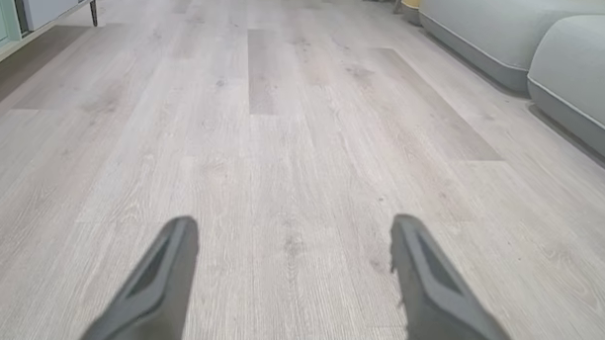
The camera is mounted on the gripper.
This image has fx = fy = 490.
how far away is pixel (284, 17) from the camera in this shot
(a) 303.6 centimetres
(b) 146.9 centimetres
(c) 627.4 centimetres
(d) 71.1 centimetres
a
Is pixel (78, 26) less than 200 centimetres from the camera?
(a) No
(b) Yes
a
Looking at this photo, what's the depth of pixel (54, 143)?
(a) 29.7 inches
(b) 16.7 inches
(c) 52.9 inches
c
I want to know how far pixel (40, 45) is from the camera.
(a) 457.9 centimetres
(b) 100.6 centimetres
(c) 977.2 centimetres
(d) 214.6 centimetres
d
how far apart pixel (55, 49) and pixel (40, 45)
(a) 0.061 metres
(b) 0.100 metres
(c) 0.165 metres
b
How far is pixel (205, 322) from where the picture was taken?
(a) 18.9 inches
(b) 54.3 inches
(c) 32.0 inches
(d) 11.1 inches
c
